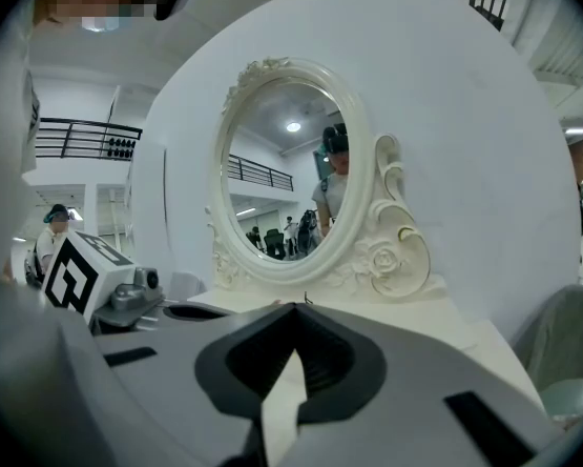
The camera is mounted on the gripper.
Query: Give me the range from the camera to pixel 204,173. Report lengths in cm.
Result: 64.2cm
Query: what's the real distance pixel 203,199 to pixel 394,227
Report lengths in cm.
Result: 72.9cm
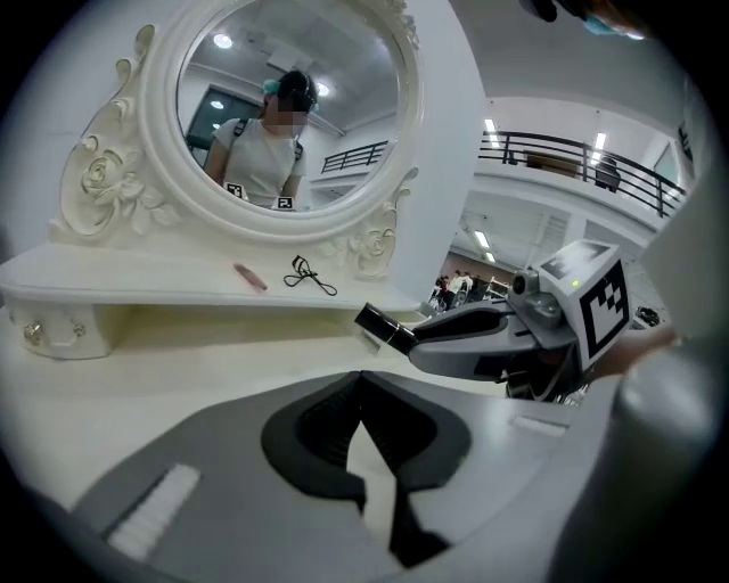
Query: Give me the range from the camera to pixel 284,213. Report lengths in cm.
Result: 25.1cm
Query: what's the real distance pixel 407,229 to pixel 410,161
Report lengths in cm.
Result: 20.5cm
